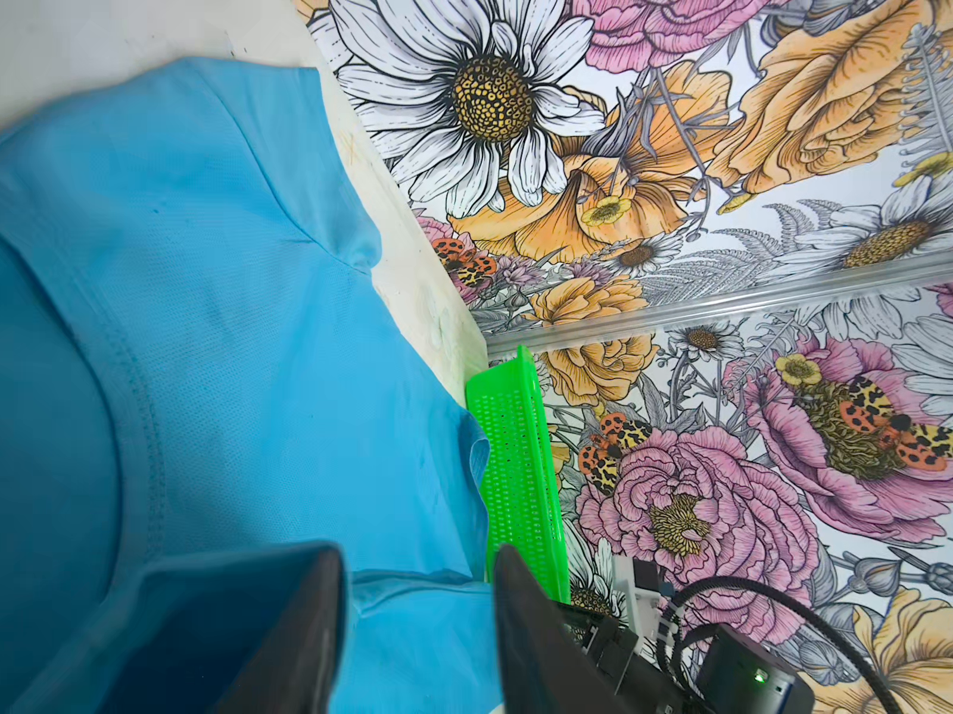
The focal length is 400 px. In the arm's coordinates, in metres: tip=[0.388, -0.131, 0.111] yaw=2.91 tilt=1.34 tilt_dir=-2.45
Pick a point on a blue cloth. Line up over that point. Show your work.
Blue cloth: pixel (141, 365)
Where the gripper would land: (120, 564)
Error right in the image ≈ -0.011 m (measured parallel to the ground, though from here the point appears right of the landing spot)
Error up in the image ≈ 0.061 m
Image right, in the arm's axes = (cos(yaw), sin(yaw)) = (cos(2.91), sin(2.91)) = (-0.973, 0.230)
Image up, in the arm's axes = (-sin(yaw), cos(yaw)) = (-0.230, -0.973)
Move = error right × image right + error up × image up = -0.011 × (-0.973, 0.230) + 0.061 × (-0.230, -0.973) = (-0.003, -0.062) m
New position = tip + move = (0.388, -0.131) + (-0.003, -0.062) = (0.385, -0.193) m
Distance to move = √((-0.003)² + (-0.062)²) = 0.062 m
Lined up to begin with (within 0.02 m)? 0.062 ≥ 0.02, so no
